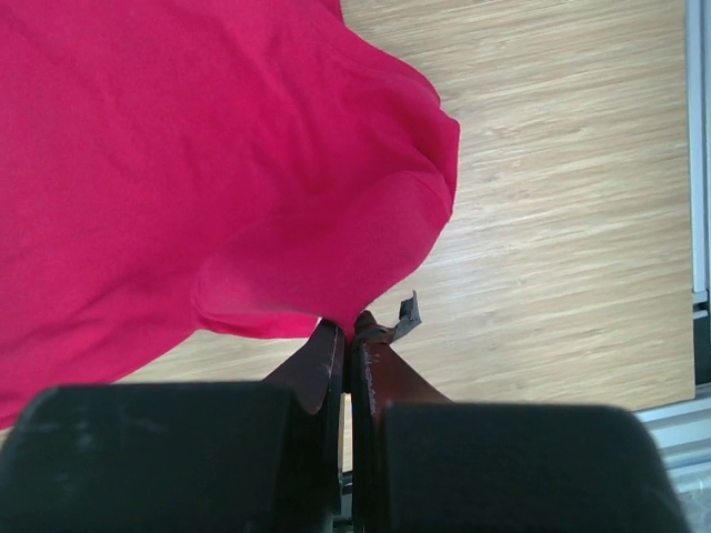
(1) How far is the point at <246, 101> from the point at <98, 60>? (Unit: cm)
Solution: roughly 10.1 cm
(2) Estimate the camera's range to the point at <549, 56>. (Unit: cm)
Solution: It's 31.0 cm away.
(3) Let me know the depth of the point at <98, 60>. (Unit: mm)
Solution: That's 292 mm.
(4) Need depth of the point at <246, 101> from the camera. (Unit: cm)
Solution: The depth is 30.4 cm.
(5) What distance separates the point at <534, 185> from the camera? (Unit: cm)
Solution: The point at <534, 185> sits about 33.0 cm away.
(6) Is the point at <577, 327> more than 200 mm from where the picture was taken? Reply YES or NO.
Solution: YES.
